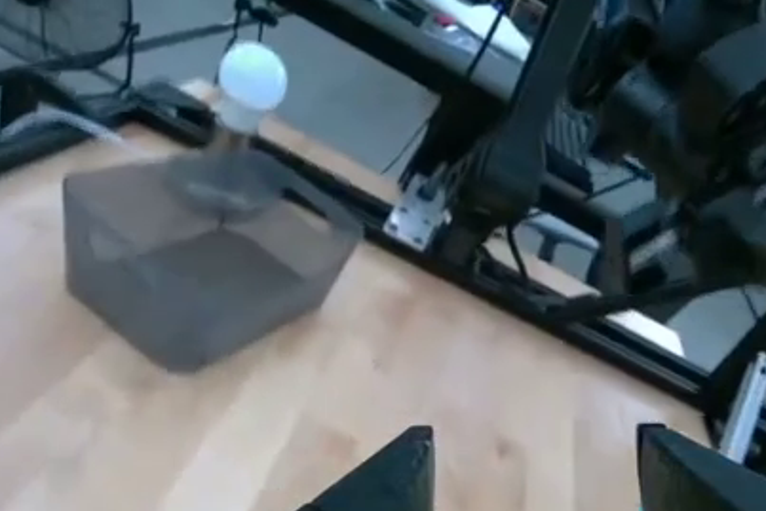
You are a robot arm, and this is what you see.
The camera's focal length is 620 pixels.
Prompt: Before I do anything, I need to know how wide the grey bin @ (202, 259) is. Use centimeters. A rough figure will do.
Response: Roughly 22 centimeters.

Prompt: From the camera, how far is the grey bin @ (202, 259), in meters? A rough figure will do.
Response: Roughly 0.52 meters.

